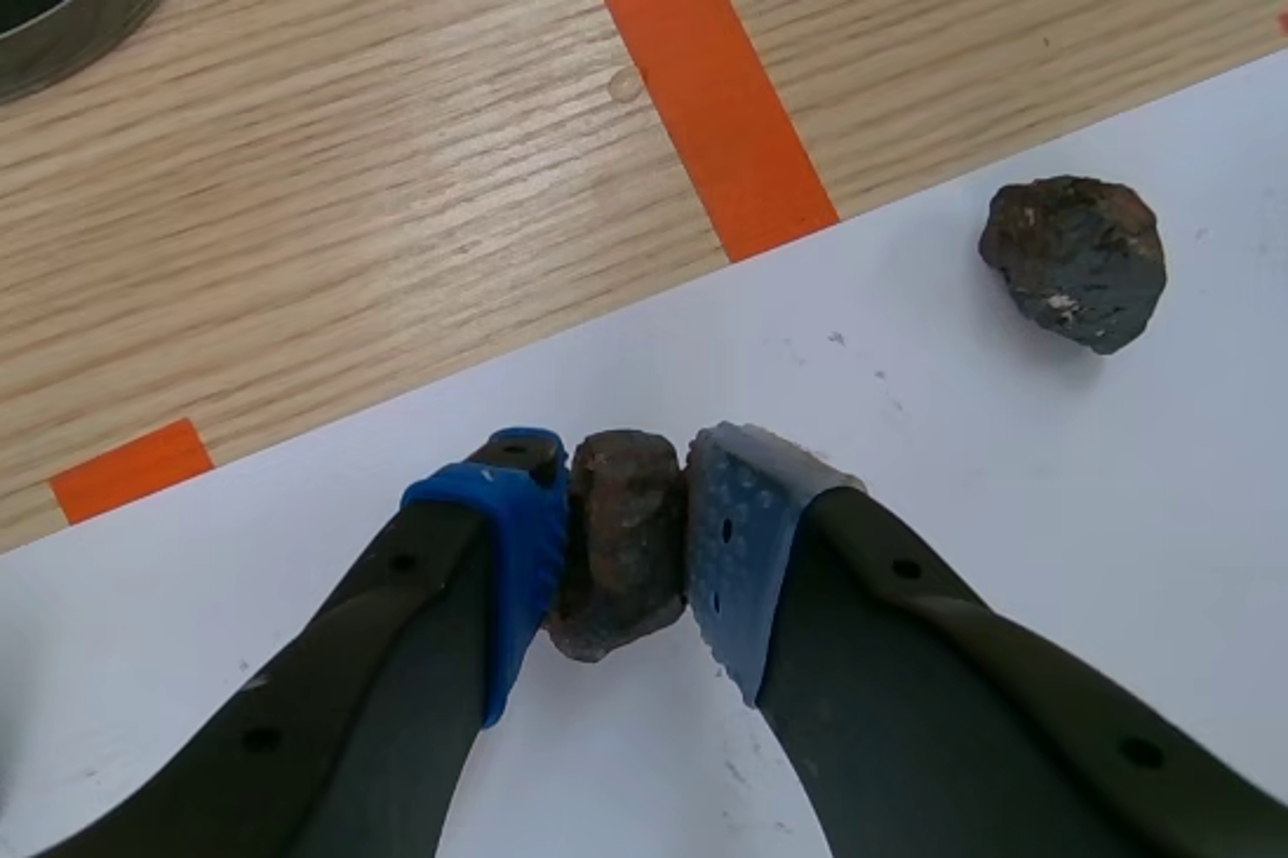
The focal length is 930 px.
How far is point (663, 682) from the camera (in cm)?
12.8
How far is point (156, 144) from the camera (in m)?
0.13
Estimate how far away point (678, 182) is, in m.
0.14
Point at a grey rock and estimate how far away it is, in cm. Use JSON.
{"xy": [1070, 240], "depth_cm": 13.0}
